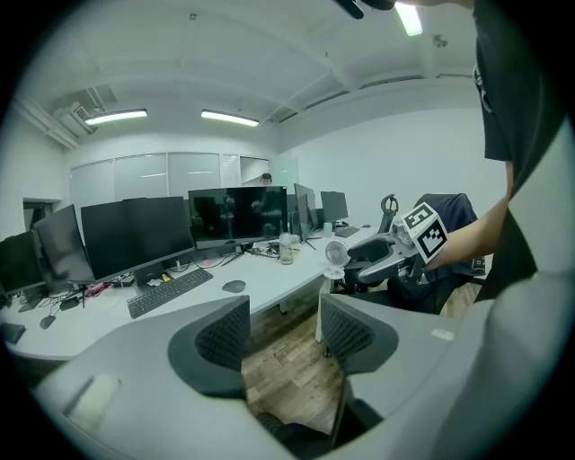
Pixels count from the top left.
point (239, 300) / point (310, 261) distance (inches) = 28.8
depth of point (332, 277) (inches) = 26.1
point (260, 216) depth value (inches) = 34.5
point (319, 172) camera range (inches) = 114.2
measured depth of point (337, 261) (inches) = 26.3
